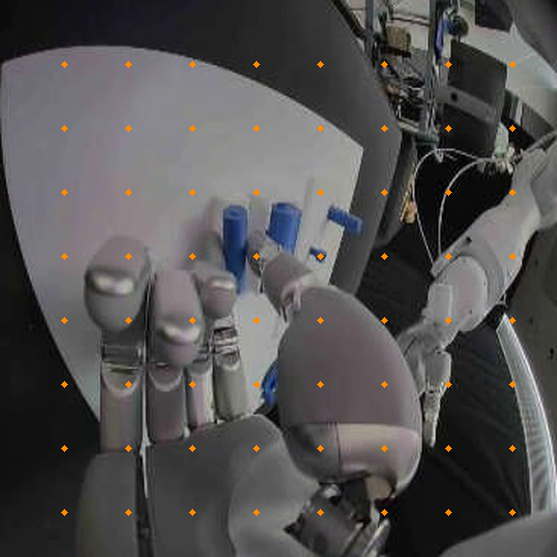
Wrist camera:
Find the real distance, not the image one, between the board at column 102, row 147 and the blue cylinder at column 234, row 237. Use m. 0.084
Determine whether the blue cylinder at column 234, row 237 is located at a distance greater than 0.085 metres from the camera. yes
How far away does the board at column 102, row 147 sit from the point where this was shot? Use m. 0.061
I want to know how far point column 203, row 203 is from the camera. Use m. 0.116
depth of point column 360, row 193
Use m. 0.362
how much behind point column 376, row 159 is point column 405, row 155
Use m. 0.724
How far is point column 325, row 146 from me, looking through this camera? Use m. 0.201
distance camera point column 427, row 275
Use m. 2.240
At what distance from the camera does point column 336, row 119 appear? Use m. 0.206
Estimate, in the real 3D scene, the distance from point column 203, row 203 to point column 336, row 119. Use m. 0.181
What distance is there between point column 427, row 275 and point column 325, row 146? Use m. 2.747
